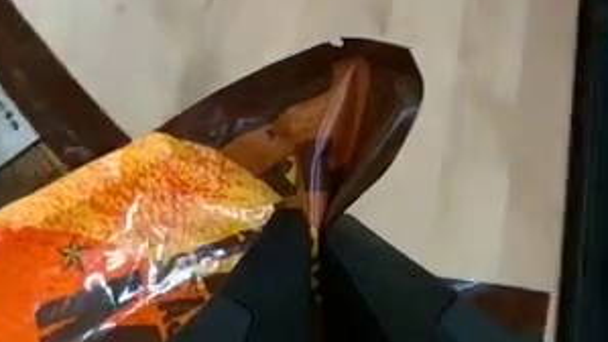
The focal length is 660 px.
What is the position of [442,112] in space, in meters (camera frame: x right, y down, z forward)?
(0.070, -0.030, 0.347)

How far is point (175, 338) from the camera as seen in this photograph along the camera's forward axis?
65 millimetres

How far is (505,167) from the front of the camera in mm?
366

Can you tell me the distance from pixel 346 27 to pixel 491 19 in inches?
4.08

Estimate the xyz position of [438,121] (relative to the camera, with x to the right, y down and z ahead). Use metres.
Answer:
(0.067, -0.026, 0.345)

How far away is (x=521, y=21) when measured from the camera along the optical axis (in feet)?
1.29

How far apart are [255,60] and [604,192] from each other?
23.4cm

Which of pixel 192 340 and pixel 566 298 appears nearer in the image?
pixel 192 340

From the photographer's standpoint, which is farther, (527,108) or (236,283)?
(527,108)

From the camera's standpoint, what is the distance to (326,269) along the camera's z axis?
3.55 inches

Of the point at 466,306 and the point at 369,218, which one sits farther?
the point at 369,218

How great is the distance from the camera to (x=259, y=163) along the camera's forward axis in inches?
4.41

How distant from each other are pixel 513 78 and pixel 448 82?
0.05 m

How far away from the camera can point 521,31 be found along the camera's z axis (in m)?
0.39

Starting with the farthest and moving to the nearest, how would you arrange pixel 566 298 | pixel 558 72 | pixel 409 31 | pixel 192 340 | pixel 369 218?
1. pixel 558 72
2. pixel 566 298
3. pixel 409 31
4. pixel 369 218
5. pixel 192 340

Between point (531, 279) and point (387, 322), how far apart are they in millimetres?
313

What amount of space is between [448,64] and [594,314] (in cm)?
15.7

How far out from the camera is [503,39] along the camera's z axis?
38.2 centimetres

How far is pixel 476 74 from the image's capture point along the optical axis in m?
0.37

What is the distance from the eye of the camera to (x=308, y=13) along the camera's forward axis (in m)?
0.31

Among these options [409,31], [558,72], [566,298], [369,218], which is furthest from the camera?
[558,72]

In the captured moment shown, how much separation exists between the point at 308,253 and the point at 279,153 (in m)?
0.03

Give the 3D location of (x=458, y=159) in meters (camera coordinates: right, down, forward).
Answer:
(0.078, -0.006, 0.348)
